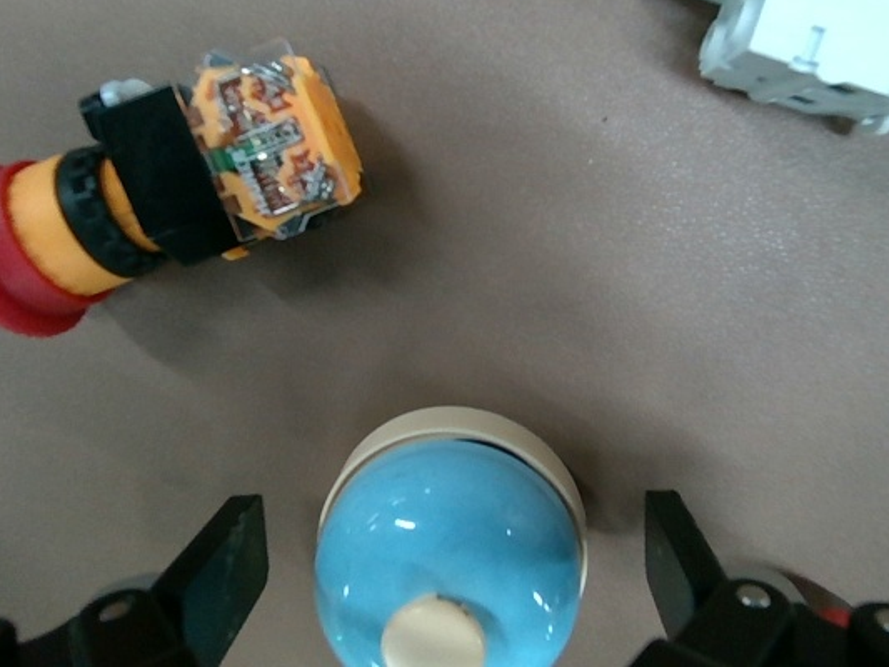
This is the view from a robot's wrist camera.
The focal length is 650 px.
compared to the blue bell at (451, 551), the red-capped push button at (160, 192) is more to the left in this shot.
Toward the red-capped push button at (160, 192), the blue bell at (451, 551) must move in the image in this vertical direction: up.
